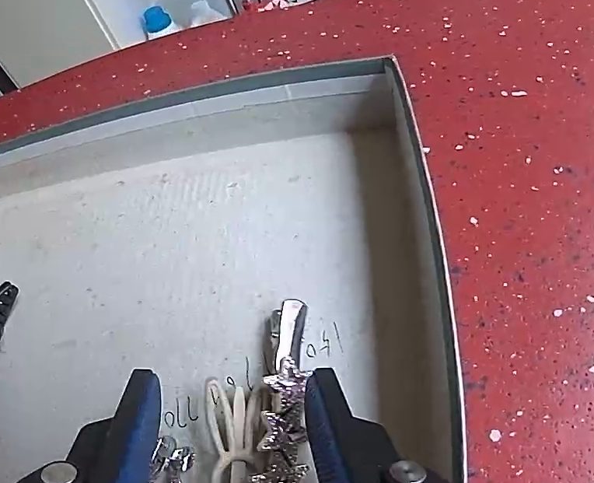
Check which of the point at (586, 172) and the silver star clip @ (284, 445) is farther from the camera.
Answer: the point at (586, 172)
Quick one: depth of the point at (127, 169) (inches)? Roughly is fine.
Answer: 9 inches
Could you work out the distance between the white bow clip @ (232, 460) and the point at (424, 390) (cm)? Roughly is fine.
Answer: 6 centimeters
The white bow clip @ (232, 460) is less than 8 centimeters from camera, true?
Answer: no
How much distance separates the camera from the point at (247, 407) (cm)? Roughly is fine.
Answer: 14 centimeters
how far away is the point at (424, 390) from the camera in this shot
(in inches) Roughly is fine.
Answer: 5 inches
